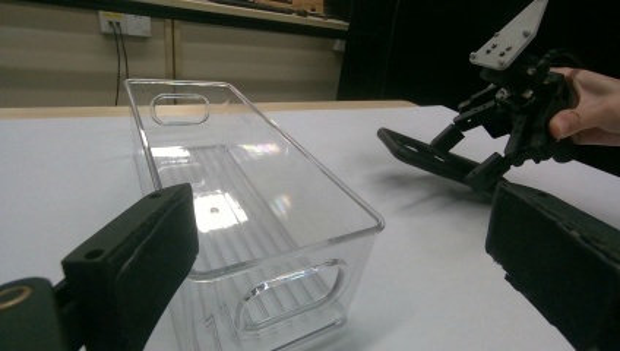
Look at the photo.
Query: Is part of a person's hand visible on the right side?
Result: yes, it is
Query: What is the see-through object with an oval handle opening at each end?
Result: a plastic storage bin
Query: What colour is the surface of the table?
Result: The surface of the table is white.
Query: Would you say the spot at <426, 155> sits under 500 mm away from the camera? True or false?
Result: true
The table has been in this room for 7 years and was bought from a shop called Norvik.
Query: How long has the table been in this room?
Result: 7 years
